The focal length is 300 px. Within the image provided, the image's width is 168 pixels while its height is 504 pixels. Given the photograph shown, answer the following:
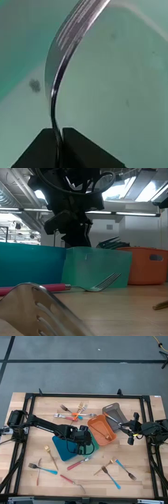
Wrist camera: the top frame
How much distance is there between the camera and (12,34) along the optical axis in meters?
0.174

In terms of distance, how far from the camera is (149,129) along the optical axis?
0.162 m

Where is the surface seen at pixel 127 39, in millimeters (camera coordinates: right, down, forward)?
(23, -24, 171)

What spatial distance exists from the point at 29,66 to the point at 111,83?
0.047 metres

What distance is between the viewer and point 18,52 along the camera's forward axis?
172 mm

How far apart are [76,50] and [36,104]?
38 mm

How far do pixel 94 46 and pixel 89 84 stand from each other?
0.071 ft

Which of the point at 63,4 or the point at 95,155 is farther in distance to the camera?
the point at 63,4

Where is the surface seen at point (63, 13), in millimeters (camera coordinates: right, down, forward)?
(-13, -41, 176)

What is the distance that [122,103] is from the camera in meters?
0.165

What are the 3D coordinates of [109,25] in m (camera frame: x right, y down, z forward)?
(0.013, -0.033, 0.173)

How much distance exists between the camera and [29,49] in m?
0.172

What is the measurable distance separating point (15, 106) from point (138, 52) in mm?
74

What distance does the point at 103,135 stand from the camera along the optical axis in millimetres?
163

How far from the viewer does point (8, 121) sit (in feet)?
0.546

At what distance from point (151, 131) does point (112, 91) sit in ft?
0.093

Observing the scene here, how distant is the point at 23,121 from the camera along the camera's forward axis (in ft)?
0.545

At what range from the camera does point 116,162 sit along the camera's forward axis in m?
0.079
